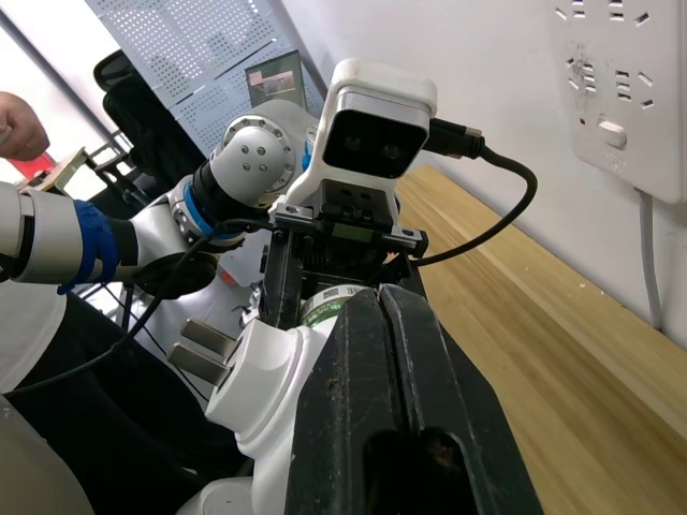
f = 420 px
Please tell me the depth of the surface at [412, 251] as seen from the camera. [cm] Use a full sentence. In this image, the depth of the surface at [412, 251] is roughly 20.6 cm.
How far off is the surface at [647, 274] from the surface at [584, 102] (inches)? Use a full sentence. The direct distance between the surface at [584, 102] and the surface at [647, 274] works out to 6.5 in.
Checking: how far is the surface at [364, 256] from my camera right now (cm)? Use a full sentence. The surface at [364, 256] appears at a camera distance of 20.3 cm.
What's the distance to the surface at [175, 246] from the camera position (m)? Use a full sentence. The depth of the surface at [175, 246] is 0.338 m.
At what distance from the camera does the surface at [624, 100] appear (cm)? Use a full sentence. In camera coordinates, the surface at [624, 100] has a depth of 21.6 cm.
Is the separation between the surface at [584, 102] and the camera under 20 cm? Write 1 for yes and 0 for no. 0
